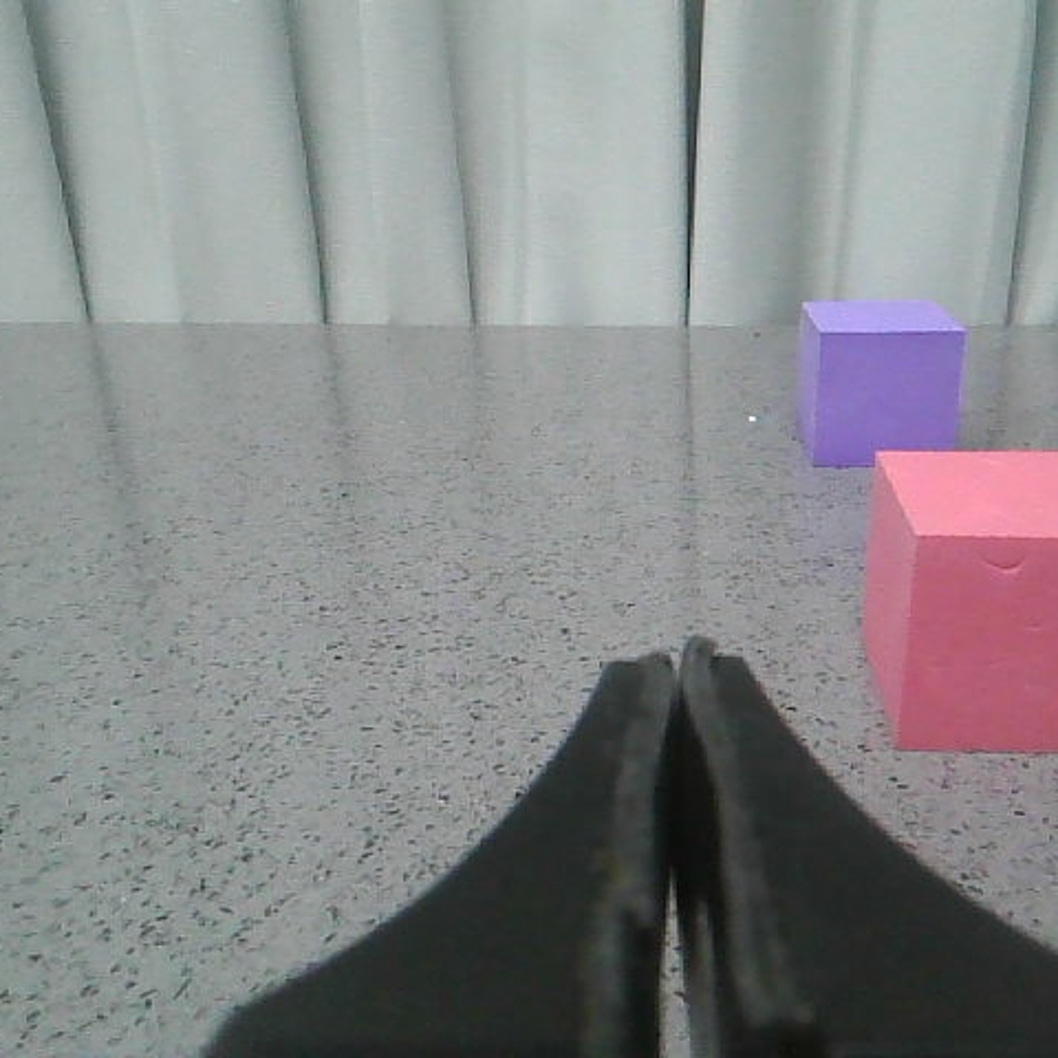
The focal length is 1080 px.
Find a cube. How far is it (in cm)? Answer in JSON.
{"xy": [1017, 563], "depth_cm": 25.5}
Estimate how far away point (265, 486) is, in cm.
45.2
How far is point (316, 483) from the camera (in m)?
0.455
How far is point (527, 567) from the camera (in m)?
0.379
